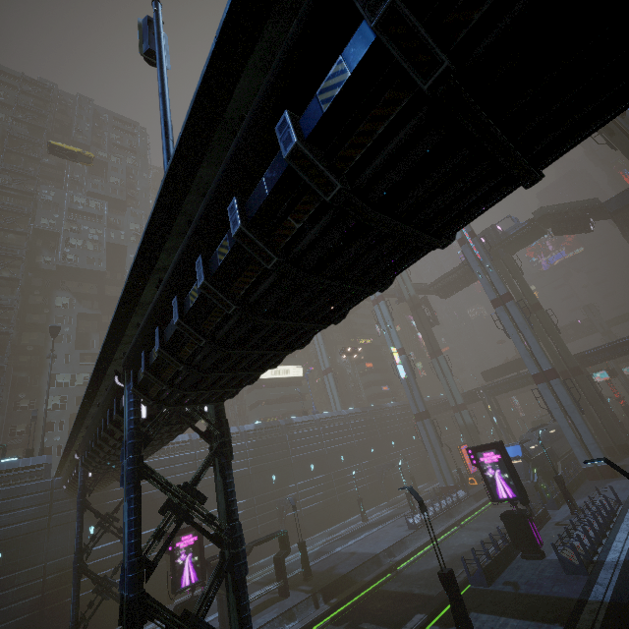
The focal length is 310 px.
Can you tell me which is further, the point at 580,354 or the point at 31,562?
the point at 580,354

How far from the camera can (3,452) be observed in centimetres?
2797

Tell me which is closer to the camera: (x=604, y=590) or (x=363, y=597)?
(x=604, y=590)

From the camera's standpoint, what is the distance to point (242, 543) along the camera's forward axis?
9062 mm

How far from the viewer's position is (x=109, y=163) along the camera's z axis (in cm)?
6159

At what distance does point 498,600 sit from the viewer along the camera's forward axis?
48.0ft

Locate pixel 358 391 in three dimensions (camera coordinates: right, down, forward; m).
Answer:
(9.77, 17.23, 70.25)

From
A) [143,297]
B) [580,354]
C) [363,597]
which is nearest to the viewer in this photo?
[143,297]

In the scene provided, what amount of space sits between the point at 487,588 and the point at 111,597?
19893mm

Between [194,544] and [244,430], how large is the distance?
19.2 m

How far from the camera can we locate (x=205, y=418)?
33.5ft

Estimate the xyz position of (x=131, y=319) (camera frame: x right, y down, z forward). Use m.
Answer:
(-4.74, 0.14, 8.12)

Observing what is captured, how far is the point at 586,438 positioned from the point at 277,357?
116ft

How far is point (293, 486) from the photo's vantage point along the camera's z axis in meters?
39.2

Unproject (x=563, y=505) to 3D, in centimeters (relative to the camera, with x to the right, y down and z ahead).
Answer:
(1946, 1493, 2456)

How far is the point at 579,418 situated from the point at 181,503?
35808 mm

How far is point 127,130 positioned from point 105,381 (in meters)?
81.5

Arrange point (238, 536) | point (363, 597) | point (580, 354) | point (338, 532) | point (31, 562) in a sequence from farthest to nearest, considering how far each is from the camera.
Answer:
point (580, 354) > point (338, 532) > point (31, 562) > point (363, 597) > point (238, 536)

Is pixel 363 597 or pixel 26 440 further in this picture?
pixel 26 440

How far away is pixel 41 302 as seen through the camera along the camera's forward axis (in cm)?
4500

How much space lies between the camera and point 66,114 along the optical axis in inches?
2475

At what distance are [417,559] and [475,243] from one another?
3329cm

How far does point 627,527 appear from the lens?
18172 millimetres
